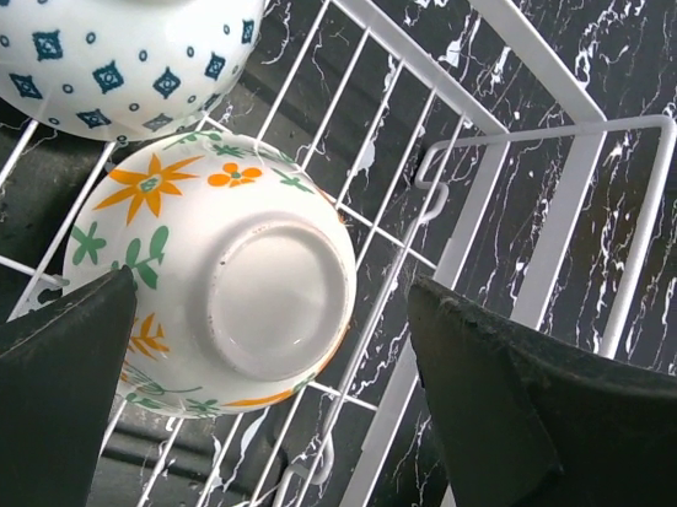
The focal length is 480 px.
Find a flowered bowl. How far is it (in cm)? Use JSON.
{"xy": [236, 248], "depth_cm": 13.1}
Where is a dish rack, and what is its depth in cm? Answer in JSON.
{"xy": [574, 188], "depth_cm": 22.5}
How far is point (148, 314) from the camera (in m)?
0.141
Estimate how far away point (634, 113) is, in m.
0.452
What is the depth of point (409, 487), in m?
0.329
